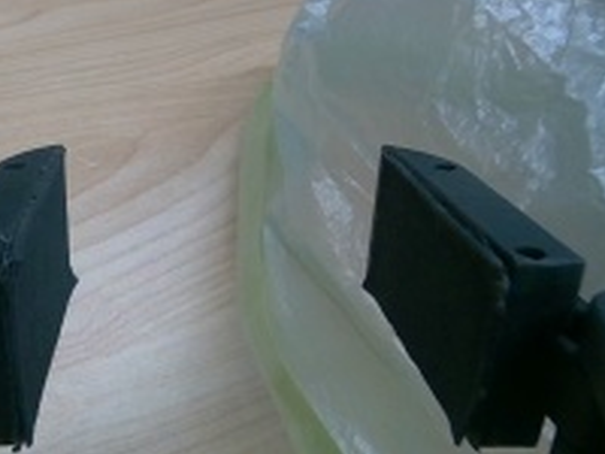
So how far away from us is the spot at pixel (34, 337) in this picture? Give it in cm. Roughly 8.2 cm.
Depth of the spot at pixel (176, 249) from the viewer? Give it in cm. It's 22.2 cm away.
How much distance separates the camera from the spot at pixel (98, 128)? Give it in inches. Estimated at 9.8 in.
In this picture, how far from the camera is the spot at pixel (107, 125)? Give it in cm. I'd say 25.3 cm.
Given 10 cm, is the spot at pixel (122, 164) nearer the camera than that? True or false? False
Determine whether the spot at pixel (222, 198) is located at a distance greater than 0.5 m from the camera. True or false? False
